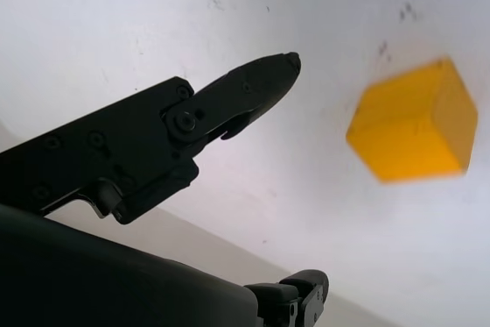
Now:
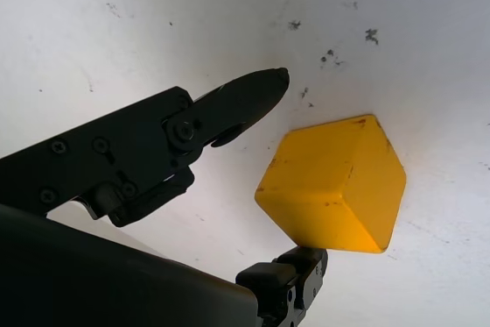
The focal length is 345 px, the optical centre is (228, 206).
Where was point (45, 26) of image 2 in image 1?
[152, 30]
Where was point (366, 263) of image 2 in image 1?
[439, 211]
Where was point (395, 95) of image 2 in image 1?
[467, 33]
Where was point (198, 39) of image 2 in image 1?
[290, 17]
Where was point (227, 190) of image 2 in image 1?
[303, 157]
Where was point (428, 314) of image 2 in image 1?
out of view
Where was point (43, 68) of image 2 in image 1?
[142, 68]
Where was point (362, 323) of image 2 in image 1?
[435, 284]
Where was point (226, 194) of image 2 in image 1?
[302, 161]
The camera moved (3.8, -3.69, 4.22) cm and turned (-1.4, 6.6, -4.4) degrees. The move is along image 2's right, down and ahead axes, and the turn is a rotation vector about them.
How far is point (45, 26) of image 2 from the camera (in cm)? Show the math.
In image 1: (152, 30)
Lens distortion: small
With the camera's turn undone = (152, 30) rotated by (1.4, -6.6, 4.4) degrees = (123, 6)
Shift in x = 123 - 45 = 78 px
Pixels from centre = 123 - 228 = -105 px
Depth = (focal length * move right - pixels from centre * move ahead) / shift = (345 * 3.8 - (-105) * 4.22) / 78 = (1311 - (-443.1)) / 78 = 1754.1 / 78 = 22.5 cm
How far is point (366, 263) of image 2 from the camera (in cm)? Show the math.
In image 1: (439, 211)
Lens distortion: small
With the camera's turn undone = (439, 211) rotated by (1.4, -6.6, 4.4) degrees = (387, 216)
Shift in y = 216 - 263 = -47 px
Pixels from centre = 216 - 206 = 10 px
Depth = (focal length * move down - pixels from centre * move ahead) / shift = (345 * (-3.69) - 10 * 4.22) / (-47) = (-1273.05 - 42.2) / (-47) = -1315.25 / (-47) = 28.0 cm
